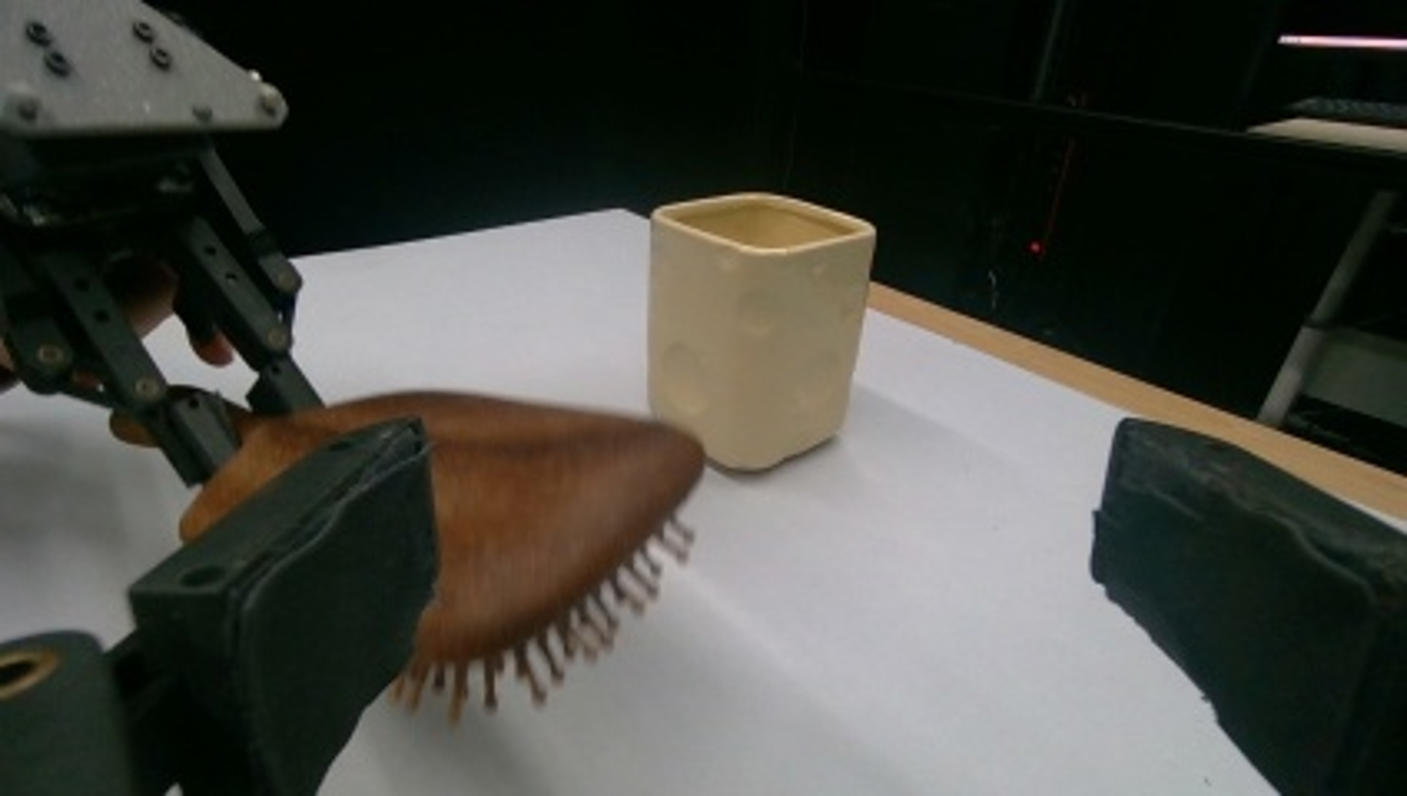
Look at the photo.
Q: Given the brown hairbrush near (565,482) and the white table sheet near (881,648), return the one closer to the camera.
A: The brown hairbrush.
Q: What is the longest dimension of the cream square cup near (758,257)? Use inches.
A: Around 5.4in.
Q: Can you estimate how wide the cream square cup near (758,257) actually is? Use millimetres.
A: Around 96mm.
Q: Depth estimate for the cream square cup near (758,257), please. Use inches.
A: Around 11.0in.
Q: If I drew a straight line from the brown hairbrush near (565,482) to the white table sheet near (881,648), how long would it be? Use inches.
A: Around 5.6in.
